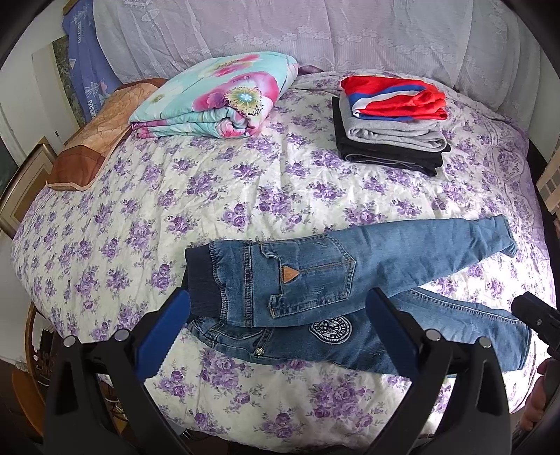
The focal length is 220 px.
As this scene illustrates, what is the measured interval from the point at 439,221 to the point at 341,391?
32.8 centimetres

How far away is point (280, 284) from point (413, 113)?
0.414 m

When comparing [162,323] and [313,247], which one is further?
[313,247]

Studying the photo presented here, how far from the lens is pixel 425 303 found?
10.13 inches

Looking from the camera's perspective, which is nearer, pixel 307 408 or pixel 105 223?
pixel 307 408

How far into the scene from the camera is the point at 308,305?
25.7cm

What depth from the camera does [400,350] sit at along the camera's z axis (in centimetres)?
6.8

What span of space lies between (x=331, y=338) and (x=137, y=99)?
3.088 ft

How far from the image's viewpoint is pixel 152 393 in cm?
20.0

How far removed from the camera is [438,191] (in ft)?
1.261

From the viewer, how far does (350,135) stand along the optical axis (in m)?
0.394

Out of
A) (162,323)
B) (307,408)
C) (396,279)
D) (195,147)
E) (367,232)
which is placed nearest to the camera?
(162,323)

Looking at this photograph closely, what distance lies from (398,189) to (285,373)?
38.9 centimetres

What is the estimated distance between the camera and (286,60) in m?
0.559

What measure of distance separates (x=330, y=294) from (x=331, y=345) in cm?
6.9

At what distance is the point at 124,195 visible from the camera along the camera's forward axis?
1.310 ft

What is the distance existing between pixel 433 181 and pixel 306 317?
1.403ft

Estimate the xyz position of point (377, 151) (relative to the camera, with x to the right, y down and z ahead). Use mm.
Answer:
(215, -169, 402)

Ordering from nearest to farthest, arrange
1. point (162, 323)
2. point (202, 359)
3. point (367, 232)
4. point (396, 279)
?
1. point (162, 323)
2. point (202, 359)
3. point (396, 279)
4. point (367, 232)

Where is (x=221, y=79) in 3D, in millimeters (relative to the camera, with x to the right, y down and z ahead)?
(-153, -418, 476)

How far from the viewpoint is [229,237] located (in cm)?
34.0

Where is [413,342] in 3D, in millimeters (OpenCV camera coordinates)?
(52, 43, 62)

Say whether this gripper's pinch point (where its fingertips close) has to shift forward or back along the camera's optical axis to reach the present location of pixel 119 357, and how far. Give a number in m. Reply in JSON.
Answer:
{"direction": "back", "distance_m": 0.079}

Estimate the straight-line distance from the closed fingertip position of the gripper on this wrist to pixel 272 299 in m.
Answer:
0.137

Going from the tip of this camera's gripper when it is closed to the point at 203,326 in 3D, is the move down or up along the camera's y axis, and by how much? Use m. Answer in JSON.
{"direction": "down", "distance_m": 0.085}

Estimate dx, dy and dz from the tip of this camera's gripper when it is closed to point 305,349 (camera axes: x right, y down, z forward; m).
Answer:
(0.033, 0.102, 0.088)

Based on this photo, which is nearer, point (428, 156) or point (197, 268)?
point (197, 268)
